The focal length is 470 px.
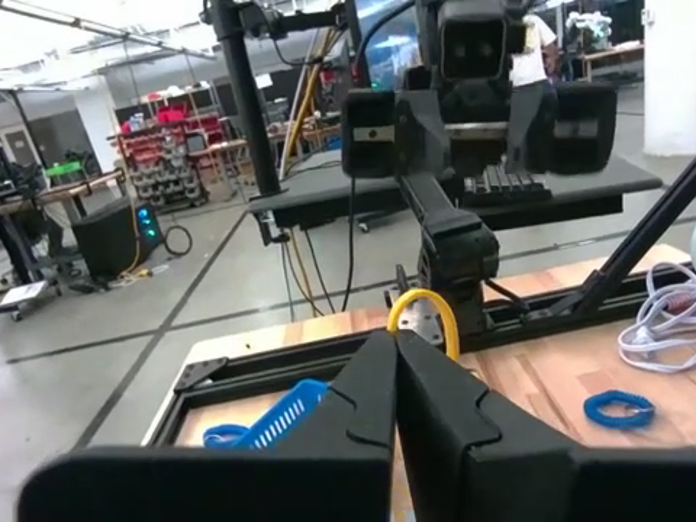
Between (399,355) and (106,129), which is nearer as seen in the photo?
(399,355)

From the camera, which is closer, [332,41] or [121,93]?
[332,41]

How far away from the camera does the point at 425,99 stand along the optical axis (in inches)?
12.39

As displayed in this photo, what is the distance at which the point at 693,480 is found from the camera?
35mm

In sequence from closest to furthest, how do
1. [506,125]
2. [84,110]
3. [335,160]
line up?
[506,125]
[335,160]
[84,110]

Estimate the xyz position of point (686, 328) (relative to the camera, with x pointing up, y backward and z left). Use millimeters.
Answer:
(-73, -500, -367)

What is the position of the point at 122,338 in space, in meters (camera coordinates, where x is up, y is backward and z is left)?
(-0.485, -2.928, 1.409)

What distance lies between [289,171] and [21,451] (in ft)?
6.254

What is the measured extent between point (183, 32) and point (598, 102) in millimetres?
5611

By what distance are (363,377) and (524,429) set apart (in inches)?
1.08

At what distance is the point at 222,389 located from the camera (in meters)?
0.583

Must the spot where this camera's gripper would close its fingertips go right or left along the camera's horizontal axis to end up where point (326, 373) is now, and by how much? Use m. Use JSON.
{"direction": "left", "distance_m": 0.037}

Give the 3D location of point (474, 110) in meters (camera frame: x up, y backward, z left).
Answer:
(0.106, -0.332, -0.090)

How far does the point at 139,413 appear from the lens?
2142mm

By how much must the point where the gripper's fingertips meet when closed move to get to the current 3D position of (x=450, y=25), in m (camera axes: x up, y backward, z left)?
(0.179, -0.207, -0.058)

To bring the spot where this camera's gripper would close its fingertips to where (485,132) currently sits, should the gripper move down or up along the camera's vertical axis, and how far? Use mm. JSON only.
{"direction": "up", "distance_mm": 111}

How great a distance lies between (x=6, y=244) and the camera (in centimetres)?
374.9

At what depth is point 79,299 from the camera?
148.20 inches

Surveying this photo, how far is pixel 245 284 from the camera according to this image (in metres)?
3.333

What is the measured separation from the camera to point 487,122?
33.0 centimetres

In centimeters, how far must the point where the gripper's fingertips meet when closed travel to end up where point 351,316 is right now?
59.5

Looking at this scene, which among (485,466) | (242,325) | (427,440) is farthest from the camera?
(242,325)

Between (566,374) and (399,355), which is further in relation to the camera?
(566,374)

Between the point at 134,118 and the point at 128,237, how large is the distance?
1663 millimetres

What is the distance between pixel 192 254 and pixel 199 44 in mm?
2457

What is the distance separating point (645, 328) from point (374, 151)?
0.378 metres

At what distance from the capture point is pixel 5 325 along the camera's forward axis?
11.603 ft
